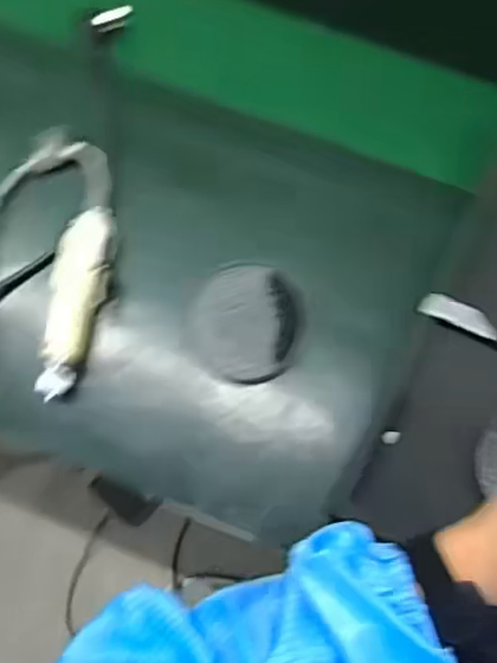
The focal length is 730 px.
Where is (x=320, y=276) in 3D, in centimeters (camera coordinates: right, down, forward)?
(7.7, -5.9, 78.0)

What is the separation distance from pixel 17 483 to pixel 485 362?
38.03 inches

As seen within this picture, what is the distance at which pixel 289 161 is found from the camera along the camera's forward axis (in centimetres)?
77.8

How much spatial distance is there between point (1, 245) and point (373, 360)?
0.391 metres

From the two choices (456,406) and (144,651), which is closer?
(144,651)

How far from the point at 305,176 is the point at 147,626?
51.8 cm

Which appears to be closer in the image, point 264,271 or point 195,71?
point 264,271

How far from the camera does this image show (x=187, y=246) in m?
0.794

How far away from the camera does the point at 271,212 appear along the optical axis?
788 millimetres

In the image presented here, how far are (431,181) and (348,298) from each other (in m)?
0.146

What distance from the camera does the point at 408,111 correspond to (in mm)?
729

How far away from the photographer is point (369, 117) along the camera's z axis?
74.7 centimetres

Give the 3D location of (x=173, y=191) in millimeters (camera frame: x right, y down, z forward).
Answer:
(-78, -149, 790)

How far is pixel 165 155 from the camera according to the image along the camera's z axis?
789 millimetres

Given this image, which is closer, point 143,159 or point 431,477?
point 431,477

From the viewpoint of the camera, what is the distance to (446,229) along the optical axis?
0.716m

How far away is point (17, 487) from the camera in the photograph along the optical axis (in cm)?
137.9

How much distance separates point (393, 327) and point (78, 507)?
32.87 inches

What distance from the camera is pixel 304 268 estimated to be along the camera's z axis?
785 millimetres

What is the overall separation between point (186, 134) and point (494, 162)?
318 mm

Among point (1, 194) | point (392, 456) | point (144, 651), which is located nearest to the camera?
point (144, 651)

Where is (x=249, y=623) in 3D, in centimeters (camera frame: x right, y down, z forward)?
(0.1, 15.1, 37.7)

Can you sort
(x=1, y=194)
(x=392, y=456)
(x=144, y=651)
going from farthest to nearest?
(x=1, y=194) > (x=392, y=456) > (x=144, y=651)
